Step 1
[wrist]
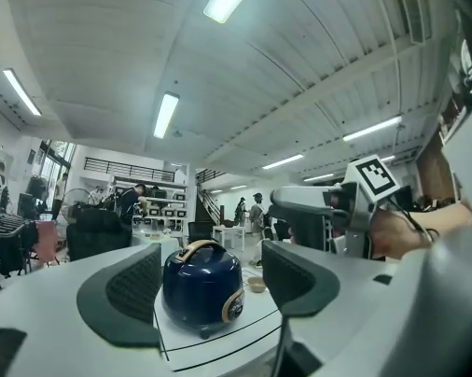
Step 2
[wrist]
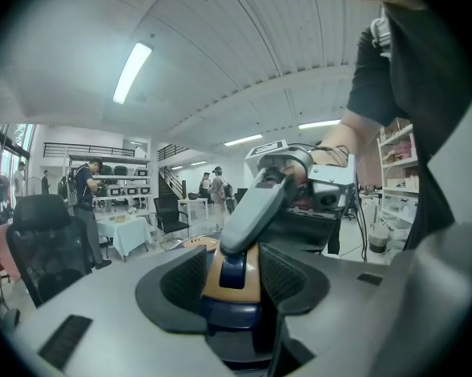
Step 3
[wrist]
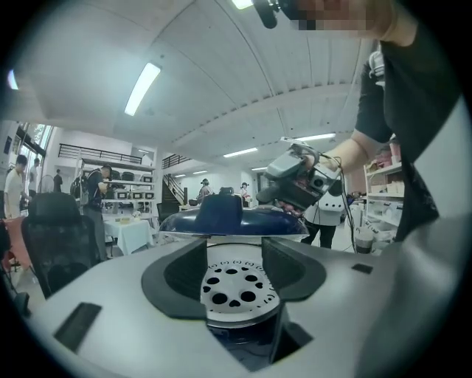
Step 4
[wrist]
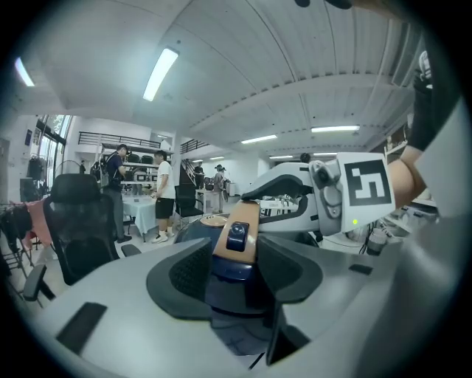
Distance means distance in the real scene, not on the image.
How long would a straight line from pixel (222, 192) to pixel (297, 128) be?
3.33 m or so.
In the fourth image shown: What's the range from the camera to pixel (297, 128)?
About 3.09 m from the camera.
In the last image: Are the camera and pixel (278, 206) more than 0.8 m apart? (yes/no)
Yes.
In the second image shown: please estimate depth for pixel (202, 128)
That's 3.28 m.
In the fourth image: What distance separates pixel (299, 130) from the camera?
I'd estimate 3.20 m.
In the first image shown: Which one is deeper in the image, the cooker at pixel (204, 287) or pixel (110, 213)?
Pixel (110, 213) is the more distant one.
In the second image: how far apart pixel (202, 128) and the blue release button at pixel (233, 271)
I get 3.82 m.
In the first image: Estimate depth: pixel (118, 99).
Roughly 1.54 m.
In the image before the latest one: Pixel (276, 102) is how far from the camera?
Estimated at 1.75 m.
